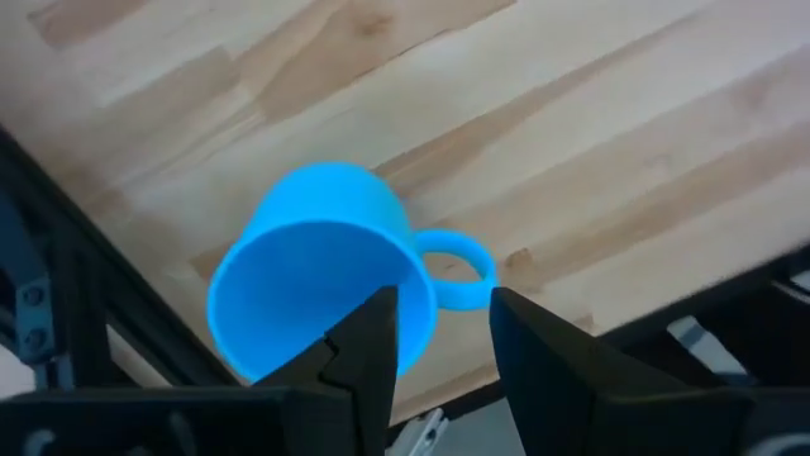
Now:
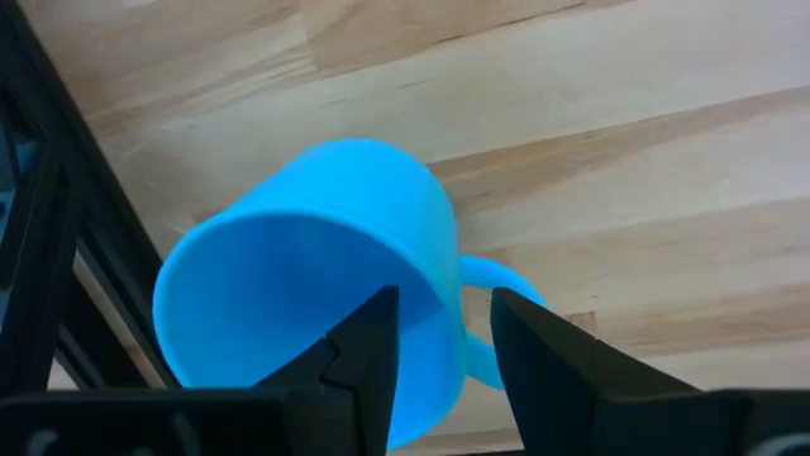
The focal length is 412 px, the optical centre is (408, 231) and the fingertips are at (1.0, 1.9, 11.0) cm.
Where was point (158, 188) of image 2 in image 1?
[153, 246]
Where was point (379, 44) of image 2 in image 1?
[311, 89]
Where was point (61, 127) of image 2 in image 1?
[64, 216]
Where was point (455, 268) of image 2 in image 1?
[415, 242]
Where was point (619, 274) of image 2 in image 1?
[536, 213]
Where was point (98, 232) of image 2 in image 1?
[115, 298]
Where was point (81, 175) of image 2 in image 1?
[90, 252]
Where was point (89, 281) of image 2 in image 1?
[117, 345]
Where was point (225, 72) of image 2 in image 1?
[192, 139]
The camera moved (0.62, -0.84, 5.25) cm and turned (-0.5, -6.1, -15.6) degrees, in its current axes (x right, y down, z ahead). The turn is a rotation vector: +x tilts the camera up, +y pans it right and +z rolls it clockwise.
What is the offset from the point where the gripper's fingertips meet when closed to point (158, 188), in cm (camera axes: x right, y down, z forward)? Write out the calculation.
Same point in image 1: (153, 246)
Lens distortion: small
Without the rotation = (153, 246) rotated by (0.5, 6.1, 15.6) degrees = (215, 182)
Shift in x = 215 - 158 = 57 px
Pixels from centre = 215 - 408 = -193 px
Depth = (focal length × move right - pixels from centre × move ahead) / shift = (412 × 0.62 - (-193) × 5.25) / 57 = (255.44 - (-1013.25)) / 57 = 1268.69 / 57 = 22.3 cm
Right of the camera ≈ -13.7 cm
Down from the camera ≈ -2.4 cm
Offset = (right, down, depth) - fingertips = (-13.7, -2.4, 22.3) - (1.0, 1.9, 11.0) = (-14.7, -4.3, 11.3) cm
If I closed now, would that point be between the fingertips? no
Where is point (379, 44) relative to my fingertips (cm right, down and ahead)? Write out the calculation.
Same point in image 1: (311, 89)
Lens distortion: small
Without the rotation = (311, 89) rotated by (0.5, 6.1, 15.6) degrees = (397, 72)
Shift in y = 72 - 44 = 28 px
Pixels from centre = 72 - 231 = -159 px
Depth = (focal length × move down - pixels from centre × move ahead) / shift = (412 × (-0.84) - (-159) × 5.25) / 28 = (-346.08 - (-834.75)) / 28 = 488.67 / 28 = 17.5 cm
Right of the camera = (x - centre x) × depth / focal length = (379 - 408) × 17.5 / 412 = -1.2 cm
Down from the camera = (y - centre y) × depth / focal length = (44 - 231) × 17.5 / 412 = -7.9 cm
Offset = (right, down, depth) - fingertips = (-1.2, -7.9, 17.5) - (1.0, 1.9, 11.0) = (-2.2, -9.8, 6.5) cm
If I closed now, would that point be between the fingertips? no
